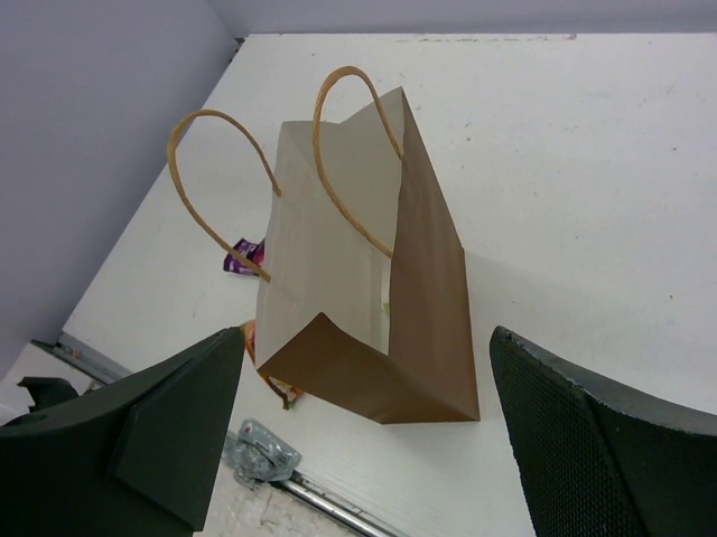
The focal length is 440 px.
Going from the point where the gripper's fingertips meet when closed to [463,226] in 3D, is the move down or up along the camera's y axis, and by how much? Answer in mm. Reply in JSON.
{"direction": "up", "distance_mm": 81}

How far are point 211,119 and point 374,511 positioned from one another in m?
0.750

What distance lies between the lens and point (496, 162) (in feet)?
1.937

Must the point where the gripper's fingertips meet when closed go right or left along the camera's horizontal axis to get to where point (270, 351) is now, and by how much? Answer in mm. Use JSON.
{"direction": "left", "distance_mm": 59}

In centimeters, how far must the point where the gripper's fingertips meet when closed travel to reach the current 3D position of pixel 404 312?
13.9

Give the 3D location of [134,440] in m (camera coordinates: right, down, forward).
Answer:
(-0.043, 0.031, 0.081)

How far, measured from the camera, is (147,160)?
86.9 centimetres

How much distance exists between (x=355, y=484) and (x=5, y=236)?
0.673 meters

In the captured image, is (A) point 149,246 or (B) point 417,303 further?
(A) point 149,246

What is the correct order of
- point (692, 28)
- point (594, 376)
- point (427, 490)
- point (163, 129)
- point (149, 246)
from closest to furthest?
1. point (594, 376)
2. point (427, 490)
3. point (692, 28)
4. point (149, 246)
5. point (163, 129)

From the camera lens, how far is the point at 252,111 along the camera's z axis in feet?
2.685

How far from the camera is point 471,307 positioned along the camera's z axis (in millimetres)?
520

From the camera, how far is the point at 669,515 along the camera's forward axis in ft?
0.207

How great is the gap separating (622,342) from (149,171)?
86.8cm

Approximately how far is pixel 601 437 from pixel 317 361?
0.212 metres

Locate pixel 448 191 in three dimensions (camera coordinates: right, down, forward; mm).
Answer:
(110, -113, 597)

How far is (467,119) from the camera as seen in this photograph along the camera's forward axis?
637mm

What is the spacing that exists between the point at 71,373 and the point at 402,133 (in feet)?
2.202

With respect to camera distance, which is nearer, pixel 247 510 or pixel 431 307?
pixel 431 307

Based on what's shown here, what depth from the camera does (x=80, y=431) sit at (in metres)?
0.067

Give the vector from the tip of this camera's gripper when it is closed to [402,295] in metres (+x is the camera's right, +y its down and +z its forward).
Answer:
(0.024, -0.005, 0.132)

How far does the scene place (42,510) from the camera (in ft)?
0.201

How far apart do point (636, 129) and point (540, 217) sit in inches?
6.54

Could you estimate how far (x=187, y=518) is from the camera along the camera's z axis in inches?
4.09

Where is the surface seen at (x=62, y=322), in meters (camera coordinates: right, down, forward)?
(-0.564, 0.087, 0.805)

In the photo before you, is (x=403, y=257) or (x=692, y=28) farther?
(x=692, y=28)

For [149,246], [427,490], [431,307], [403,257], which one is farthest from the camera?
[149,246]
